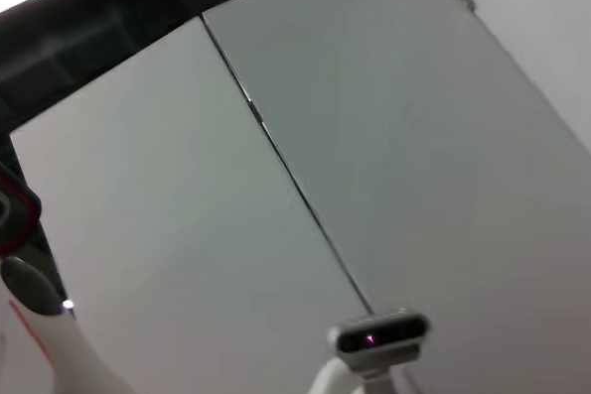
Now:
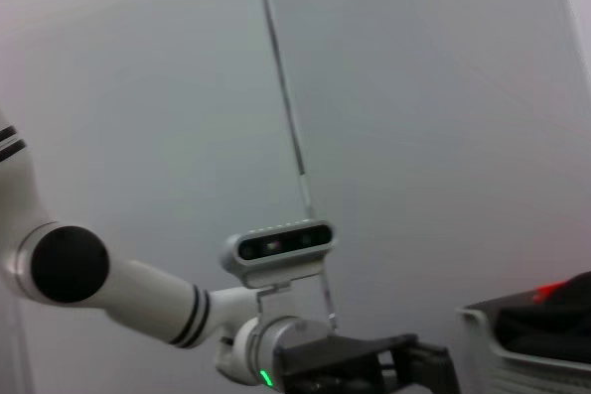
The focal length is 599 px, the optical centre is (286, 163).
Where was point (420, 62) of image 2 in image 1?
[465, 219]
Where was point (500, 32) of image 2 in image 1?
[525, 173]
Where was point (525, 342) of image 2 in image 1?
out of view
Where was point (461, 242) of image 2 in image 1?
[571, 380]
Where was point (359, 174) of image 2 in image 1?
[448, 340]
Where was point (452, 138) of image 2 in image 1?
[521, 280]
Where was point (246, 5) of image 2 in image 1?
[297, 215]
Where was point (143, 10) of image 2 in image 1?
[210, 247]
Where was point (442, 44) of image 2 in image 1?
[478, 198]
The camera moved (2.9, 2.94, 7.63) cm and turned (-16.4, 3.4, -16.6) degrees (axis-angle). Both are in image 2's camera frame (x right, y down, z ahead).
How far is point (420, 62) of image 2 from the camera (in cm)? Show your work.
Match in image 1: (465, 219)
Lens distortion: small
Without the rotation = (465, 219) rotated by (16.4, -3.4, 16.6) degrees = (429, 92)
Parallax in y = 92 - 62 = 30 px
Pixels from centre = 92 - 163 = -71 px
Depth = (focal length * move down - pixels from centre * move ahead) / parallax = (599 * 2.94 - (-71) * 7.63) / 30 = (1761.06 - (-541.73)) / 30 = 2302.79 / 30 = 76.8 cm
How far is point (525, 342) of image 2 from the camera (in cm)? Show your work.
Match in image 1: out of view, so can't triangulate
Depth by eye: about 54.4 cm
